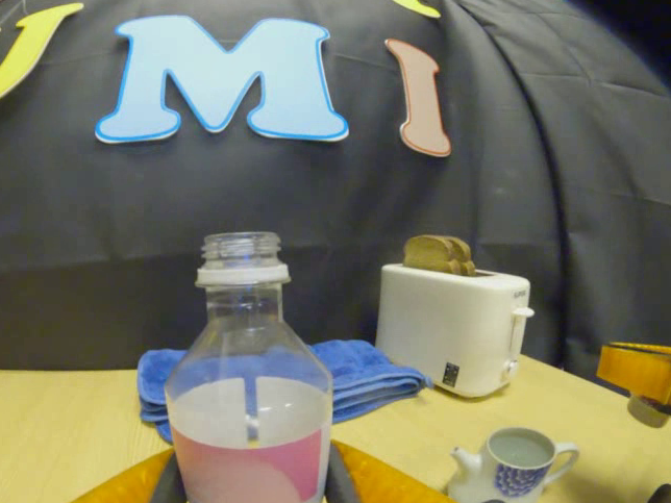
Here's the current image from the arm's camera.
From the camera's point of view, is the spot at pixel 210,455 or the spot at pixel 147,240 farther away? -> spot at pixel 147,240
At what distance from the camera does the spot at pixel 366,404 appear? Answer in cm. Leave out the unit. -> 35.1
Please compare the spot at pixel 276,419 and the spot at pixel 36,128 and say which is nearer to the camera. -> spot at pixel 276,419
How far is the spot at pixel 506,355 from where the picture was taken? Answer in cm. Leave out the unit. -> 37.9
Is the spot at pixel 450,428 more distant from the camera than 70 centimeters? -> No
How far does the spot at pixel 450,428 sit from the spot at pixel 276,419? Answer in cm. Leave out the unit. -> 31.5
